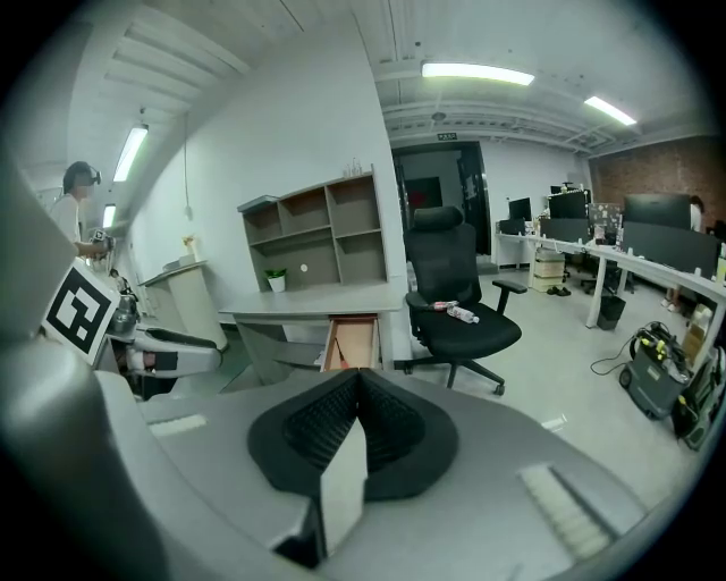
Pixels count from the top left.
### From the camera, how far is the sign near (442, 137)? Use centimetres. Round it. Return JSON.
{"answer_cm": 208}

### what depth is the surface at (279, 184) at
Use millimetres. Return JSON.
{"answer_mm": 972}

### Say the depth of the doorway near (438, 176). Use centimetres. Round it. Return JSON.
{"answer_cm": 329}

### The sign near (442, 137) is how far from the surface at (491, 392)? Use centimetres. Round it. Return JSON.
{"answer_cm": 327}

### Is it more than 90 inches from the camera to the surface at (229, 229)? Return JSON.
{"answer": false}

